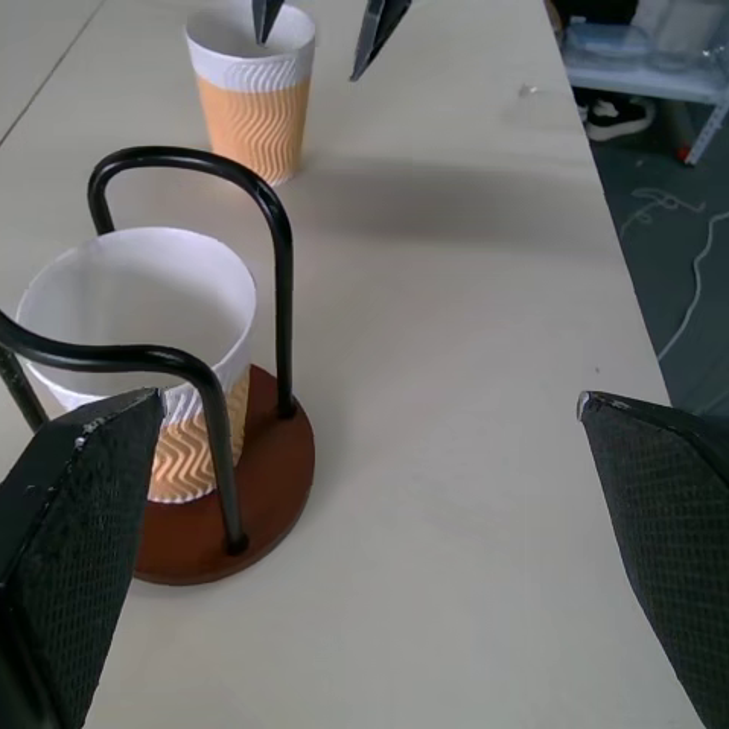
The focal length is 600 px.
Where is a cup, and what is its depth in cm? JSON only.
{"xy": [251, 85], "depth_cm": 30.0}
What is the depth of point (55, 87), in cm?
41.1
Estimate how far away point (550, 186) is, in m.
0.372
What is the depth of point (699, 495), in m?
0.071
